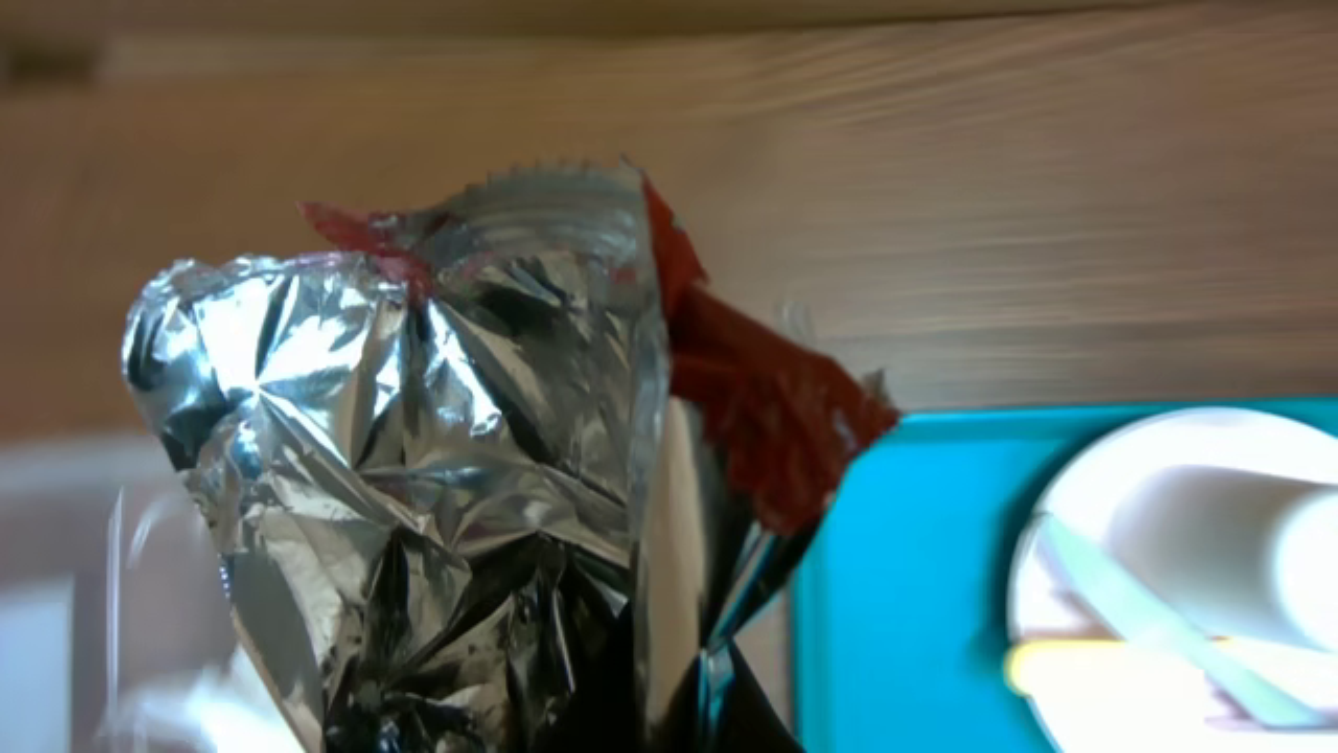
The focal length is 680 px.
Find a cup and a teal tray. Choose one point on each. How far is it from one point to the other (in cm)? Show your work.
Cup: pixel (1224, 534), depth ~ 25.3 cm
Teal tray: pixel (904, 574), depth ~ 31.9 cm
Difference in the image plane ~ 10.4 cm
Depth difference = 31.9 - 25.3 = 6.6 cm
Straight-line distance = sqrt(difference in the image plane**2 + depth difference**2) = sqrt(10.4**2 + 6.6**2) = 12.3 cm
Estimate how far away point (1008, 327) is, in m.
0.331
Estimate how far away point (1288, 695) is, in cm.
28.5
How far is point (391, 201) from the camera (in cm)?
36.0
